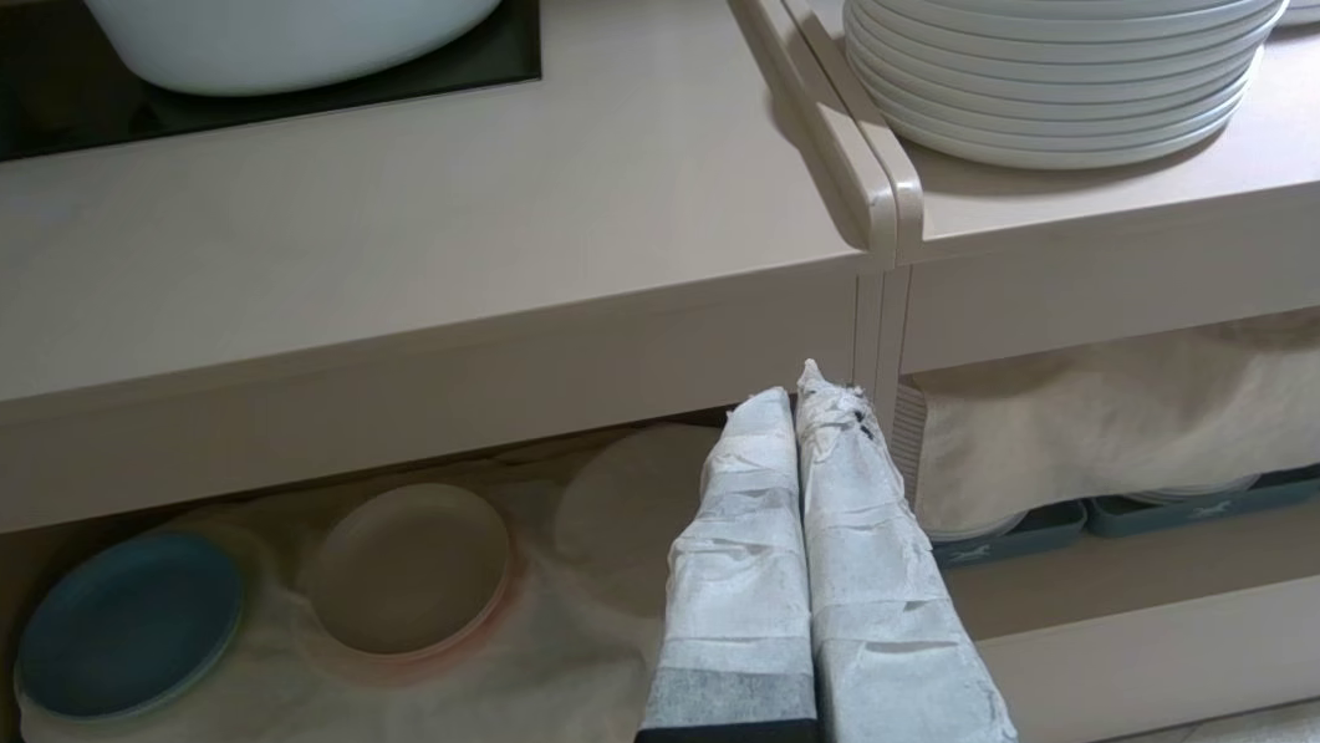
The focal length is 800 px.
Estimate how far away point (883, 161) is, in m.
0.416
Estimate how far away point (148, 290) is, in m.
0.438
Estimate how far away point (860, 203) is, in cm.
41.0
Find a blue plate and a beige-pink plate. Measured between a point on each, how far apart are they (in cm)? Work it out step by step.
Blue plate: pixel (130, 621), depth ≈ 78.1 cm
Beige-pink plate: pixel (407, 571), depth ≈ 80.0 cm
Difference in the image plane ≈ 27.3 cm
Depth difference = 80.0 - 78.1 = 1.9 cm
Straight-line distance = √(difference in the image plane² + depth difference²) = √(27.3² + 1.9²) = 27.4 cm
